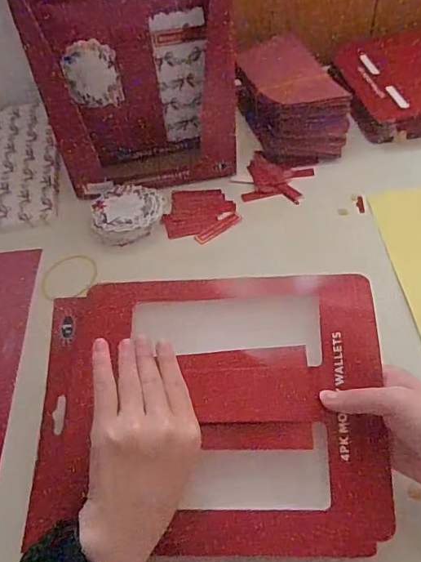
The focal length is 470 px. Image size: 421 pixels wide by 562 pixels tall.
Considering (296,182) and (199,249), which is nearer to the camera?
(199,249)

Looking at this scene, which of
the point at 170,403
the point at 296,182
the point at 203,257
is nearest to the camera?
the point at 170,403

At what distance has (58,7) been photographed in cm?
49.1

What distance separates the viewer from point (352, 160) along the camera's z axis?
603 millimetres

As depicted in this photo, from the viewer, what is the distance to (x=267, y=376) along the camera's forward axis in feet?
1.116

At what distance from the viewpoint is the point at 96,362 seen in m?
0.311

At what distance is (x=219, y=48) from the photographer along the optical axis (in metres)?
0.545

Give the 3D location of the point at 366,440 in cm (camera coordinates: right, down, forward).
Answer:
(10.9, 11.2, 31.1)

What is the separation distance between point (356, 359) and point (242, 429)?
0.096m

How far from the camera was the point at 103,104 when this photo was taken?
1.799 feet

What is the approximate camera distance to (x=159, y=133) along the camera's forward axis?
0.580m

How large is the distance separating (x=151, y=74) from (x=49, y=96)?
4.53 inches

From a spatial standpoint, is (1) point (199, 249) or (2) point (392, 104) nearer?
(1) point (199, 249)

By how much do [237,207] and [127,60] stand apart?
0.653 ft

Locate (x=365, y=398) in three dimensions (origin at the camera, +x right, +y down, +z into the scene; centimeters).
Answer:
(10.2, 7.8, 29.8)

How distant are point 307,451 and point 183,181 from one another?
1.268ft

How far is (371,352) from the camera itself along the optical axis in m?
0.327

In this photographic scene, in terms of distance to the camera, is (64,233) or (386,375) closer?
(386,375)

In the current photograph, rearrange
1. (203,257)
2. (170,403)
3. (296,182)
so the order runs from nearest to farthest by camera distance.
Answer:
(170,403)
(203,257)
(296,182)

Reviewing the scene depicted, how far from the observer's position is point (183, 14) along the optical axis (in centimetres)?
52.3

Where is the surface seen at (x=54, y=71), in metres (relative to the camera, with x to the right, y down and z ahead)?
(-0.162, -0.215, 0.511)

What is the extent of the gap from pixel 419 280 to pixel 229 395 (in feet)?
0.834

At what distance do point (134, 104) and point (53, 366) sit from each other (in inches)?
13.02
